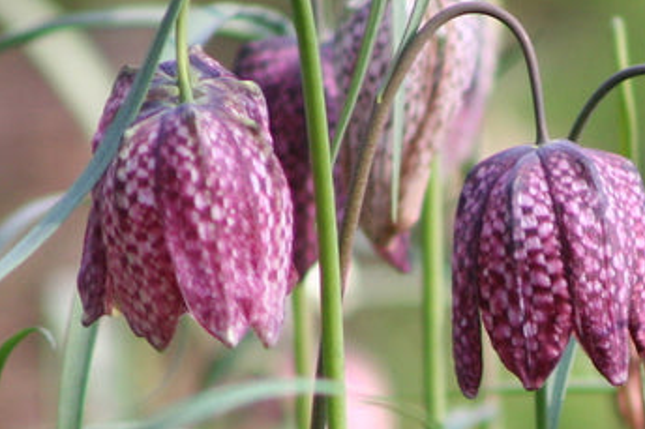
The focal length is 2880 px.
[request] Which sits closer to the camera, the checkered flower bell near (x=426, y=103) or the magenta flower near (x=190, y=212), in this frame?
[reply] The magenta flower.
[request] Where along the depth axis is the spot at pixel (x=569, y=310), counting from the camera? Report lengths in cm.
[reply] 36.8 centimeters.
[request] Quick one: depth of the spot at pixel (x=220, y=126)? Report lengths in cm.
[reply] 35.4 centimeters.
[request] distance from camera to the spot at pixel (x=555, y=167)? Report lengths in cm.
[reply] 36.9 centimeters.
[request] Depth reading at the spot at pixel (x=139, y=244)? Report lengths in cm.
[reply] 35.6 centimeters.
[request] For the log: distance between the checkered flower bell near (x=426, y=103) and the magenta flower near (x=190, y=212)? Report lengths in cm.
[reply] 6.9 centimeters.
